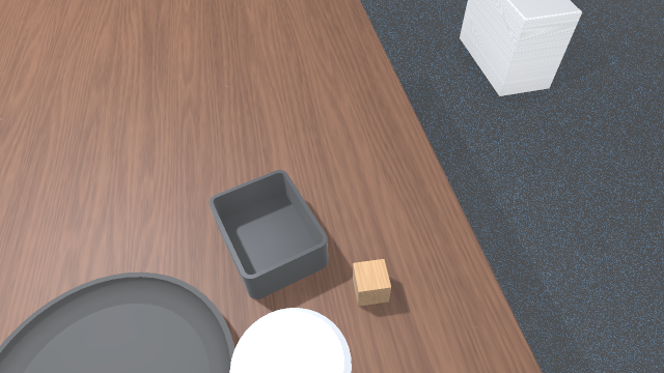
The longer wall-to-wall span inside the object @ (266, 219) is 91 mm.
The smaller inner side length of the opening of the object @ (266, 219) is 72 mm.
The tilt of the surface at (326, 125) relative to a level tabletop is 0°.
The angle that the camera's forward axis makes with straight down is 39°.
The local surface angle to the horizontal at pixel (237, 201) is 90°.
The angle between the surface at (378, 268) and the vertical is 90°.
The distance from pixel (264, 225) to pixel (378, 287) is 133 mm.
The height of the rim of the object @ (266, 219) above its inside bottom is 34 mm.
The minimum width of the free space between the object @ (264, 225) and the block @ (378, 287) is 27 mm.
